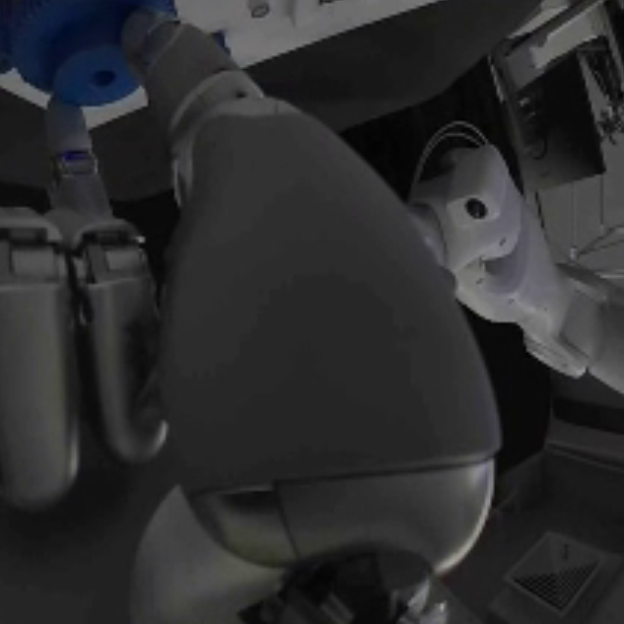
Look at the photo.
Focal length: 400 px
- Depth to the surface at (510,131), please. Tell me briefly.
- The depth of the surface at (510,131) is 132.1 centimeters.
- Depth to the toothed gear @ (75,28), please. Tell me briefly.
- The depth of the toothed gear @ (75,28) is 9.7 centimeters.
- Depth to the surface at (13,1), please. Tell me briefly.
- The depth of the surface at (13,1) is 9.1 centimeters.
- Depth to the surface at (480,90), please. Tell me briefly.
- The depth of the surface at (480,90) is 129.7 centimeters.
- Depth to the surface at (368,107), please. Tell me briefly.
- The depth of the surface at (368,107) is 51.0 centimeters.
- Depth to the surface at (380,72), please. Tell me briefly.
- The depth of the surface at (380,72) is 37.7 centimeters.
